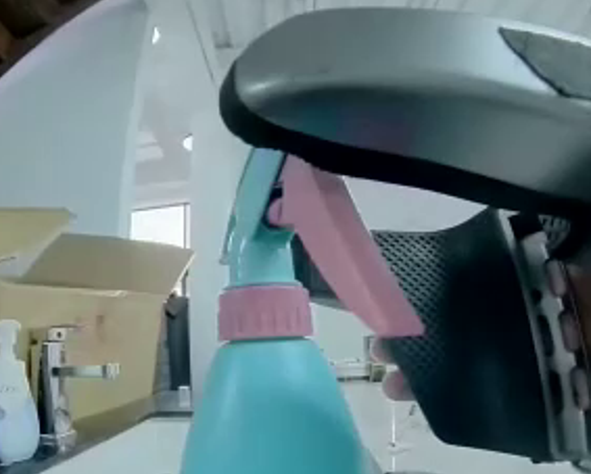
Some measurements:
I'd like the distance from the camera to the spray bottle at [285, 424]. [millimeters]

52 mm

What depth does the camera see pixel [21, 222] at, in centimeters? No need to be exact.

47 cm

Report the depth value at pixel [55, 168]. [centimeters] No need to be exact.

115 cm

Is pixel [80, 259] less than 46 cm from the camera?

no

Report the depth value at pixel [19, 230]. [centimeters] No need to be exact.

44 cm

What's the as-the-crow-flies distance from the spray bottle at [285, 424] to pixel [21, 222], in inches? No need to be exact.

26 in

